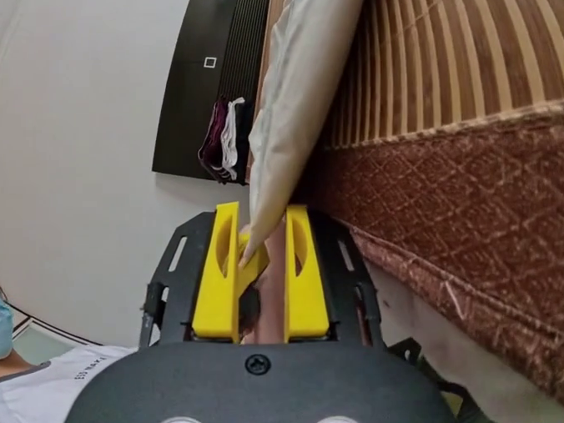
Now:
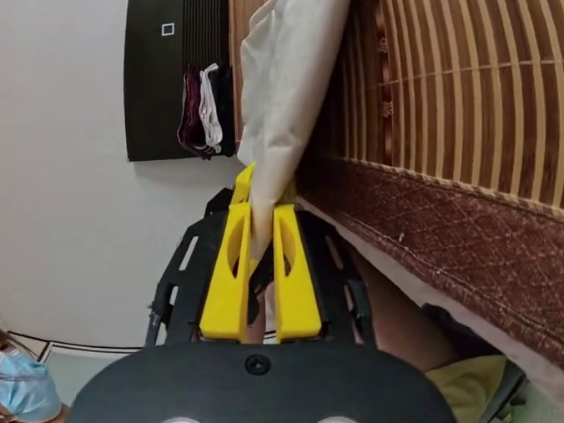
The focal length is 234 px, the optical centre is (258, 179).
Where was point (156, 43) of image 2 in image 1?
[196, 72]
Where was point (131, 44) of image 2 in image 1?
[175, 69]
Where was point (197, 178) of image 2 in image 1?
[212, 199]
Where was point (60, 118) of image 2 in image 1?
[98, 120]
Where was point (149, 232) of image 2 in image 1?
[155, 244]
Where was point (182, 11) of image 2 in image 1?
[225, 48]
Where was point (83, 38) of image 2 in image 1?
[134, 55]
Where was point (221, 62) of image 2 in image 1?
[249, 97]
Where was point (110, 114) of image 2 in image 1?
[144, 127]
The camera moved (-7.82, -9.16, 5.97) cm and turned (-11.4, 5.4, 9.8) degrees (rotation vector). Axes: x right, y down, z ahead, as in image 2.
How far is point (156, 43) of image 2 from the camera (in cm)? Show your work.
Same point in image 1: (196, 72)
Lens distortion: too large to triangulate
Estimated depth ≈ 137.8 cm
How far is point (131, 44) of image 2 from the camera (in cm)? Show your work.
Same point in image 1: (175, 69)
Lens distortion: too large to triangulate
Estimated depth ≈ 135.4 cm
